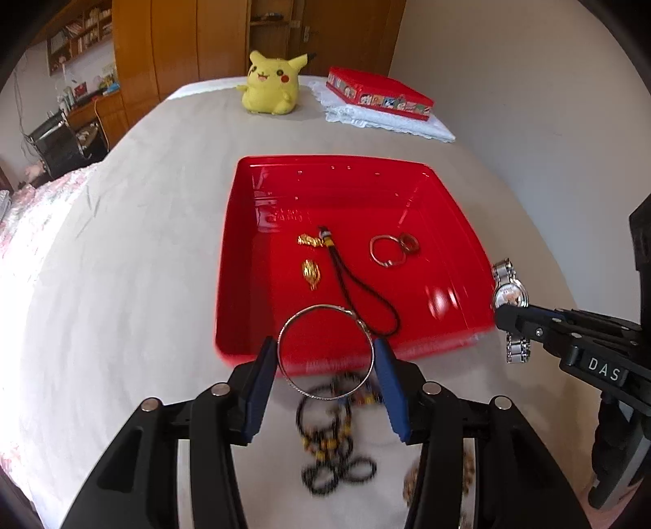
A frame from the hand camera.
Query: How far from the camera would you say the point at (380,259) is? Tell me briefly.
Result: 28.5 centimetres, roughly.
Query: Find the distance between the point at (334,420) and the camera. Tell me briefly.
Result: About 18.7 centimetres from the camera.
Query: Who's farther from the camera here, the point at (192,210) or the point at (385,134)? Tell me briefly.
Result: The point at (385,134) is the more distant one.
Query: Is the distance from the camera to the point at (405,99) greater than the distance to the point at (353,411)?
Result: yes
